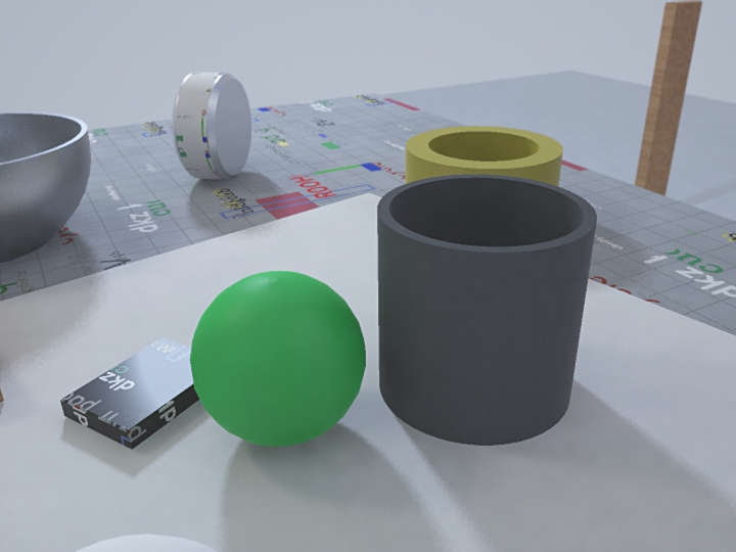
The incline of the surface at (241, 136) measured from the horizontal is 90 degrees.
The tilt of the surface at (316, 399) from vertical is 0 degrees.
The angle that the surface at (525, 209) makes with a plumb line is 0 degrees.
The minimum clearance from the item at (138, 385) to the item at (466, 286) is 0.067m.
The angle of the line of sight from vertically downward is 63 degrees.
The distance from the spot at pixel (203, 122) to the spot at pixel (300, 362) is 0.332m.
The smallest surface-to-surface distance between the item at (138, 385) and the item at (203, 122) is 0.234m.
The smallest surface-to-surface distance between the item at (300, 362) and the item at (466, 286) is 0.010m.
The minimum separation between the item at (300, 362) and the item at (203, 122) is 0.266m.
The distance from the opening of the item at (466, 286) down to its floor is 0.074m.
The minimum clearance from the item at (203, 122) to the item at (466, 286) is 0.265m.
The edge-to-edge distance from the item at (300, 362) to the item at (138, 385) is 0.016m.
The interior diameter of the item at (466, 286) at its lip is 0.075m.
